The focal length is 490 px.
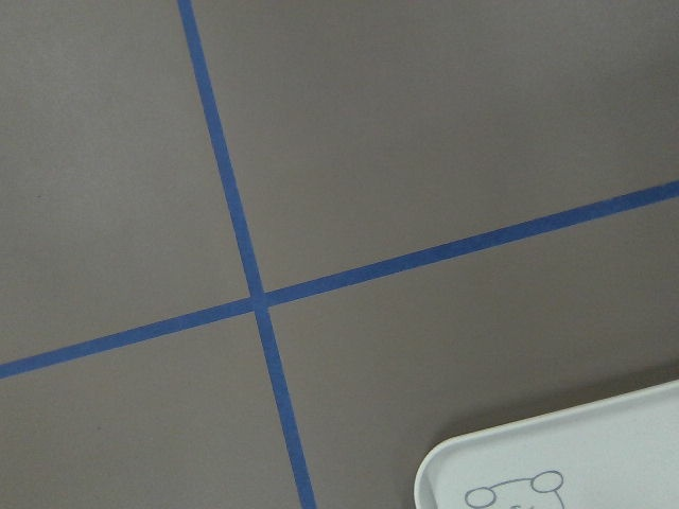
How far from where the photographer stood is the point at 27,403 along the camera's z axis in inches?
13.92

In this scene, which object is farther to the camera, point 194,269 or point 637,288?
point 194,269

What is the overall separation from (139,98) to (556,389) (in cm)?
34.6

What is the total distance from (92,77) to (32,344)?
201mm

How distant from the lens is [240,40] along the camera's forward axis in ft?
1.153

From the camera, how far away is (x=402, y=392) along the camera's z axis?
31.6cm

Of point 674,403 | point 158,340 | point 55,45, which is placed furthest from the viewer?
point 55,45

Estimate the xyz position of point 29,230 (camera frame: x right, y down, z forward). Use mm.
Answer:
(-230, -20, 364)

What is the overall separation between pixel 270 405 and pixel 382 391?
0.248 feet

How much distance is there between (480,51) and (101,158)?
276 millimetres

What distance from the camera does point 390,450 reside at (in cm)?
31.5

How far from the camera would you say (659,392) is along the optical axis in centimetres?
29.4

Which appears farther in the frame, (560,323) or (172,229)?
(172,229)

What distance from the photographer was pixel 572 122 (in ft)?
1.031

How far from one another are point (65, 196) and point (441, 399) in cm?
30.2

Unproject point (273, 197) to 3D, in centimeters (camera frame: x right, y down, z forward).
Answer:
(-4.6, -4.1, 33.9)

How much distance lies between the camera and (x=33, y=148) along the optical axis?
0.368m

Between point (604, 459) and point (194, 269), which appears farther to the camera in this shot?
point (194, 269)

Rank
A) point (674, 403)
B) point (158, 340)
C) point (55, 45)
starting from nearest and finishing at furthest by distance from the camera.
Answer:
point (674, 403)
point (158, 340)
point (55, 45)

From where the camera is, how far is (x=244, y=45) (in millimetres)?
351

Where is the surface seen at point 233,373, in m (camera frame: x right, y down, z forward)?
(-0.072, 0.079, 0.333)

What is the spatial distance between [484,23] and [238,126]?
0.180m

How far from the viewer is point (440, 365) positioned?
1.031 ft
